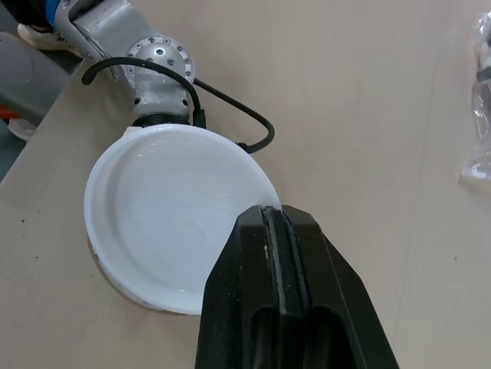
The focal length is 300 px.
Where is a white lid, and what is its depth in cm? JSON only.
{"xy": [167, 191], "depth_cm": 10.7}
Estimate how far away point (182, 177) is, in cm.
10.6
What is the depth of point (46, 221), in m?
0.24
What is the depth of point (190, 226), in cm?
11.0
